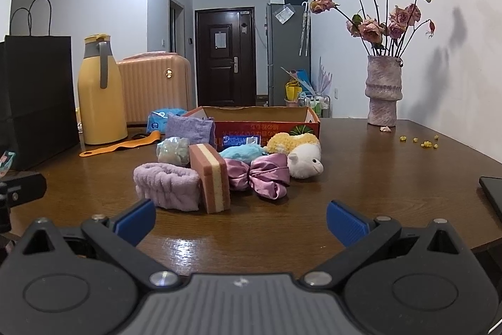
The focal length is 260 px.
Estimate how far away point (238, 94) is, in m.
5.063
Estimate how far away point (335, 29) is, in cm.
199.7
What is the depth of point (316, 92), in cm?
265.4
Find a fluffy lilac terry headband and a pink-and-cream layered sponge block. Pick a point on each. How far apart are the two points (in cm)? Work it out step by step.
Fluffy lilac terry headband: at (166, 185), depth ~ 32.5 cm
Pink-and-cream layered sponge block: at (211, 182), depth ~ 32.7 cm
Offset across the image ~ 5.8 cm
Depth offset = 32.7 - 32.5 = 0.2 cm
Total distance = sqrt(offset across the image**2 + depth offset**2) = sqrt(5.8**2 + 0.2**2) = 5.8 cm
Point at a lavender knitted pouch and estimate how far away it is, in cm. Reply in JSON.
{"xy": [189, 130], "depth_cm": 52.1}
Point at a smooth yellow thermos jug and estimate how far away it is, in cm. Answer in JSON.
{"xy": [102, 96], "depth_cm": 63.4}
